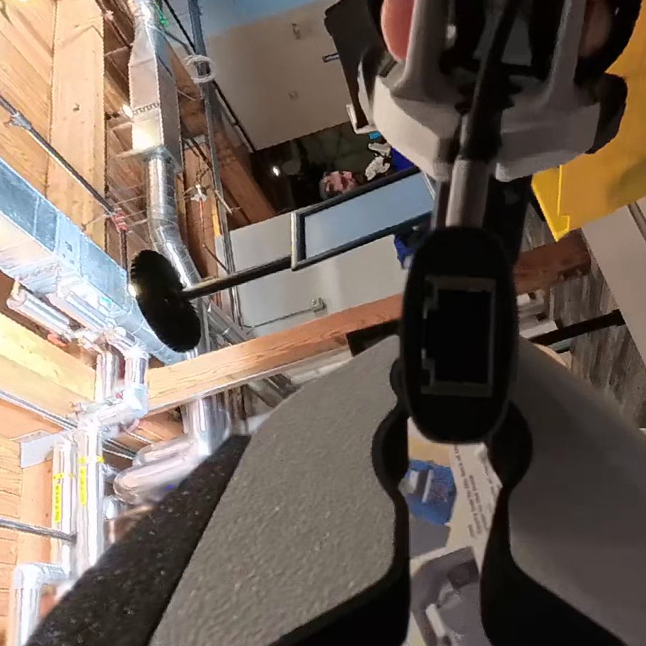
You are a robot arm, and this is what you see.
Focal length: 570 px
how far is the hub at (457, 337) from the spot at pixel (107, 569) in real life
2.1 inches.

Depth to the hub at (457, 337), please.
2.9 inches.

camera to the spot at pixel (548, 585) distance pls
2.5 inches.

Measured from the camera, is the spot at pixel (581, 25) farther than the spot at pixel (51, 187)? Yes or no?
No.

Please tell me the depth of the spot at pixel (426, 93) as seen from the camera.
6.0 inches.

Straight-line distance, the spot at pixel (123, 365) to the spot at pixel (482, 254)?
151.6 inches.

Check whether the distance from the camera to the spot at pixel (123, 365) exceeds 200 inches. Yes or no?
No.

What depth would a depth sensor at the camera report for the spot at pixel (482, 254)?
2.9 inches.

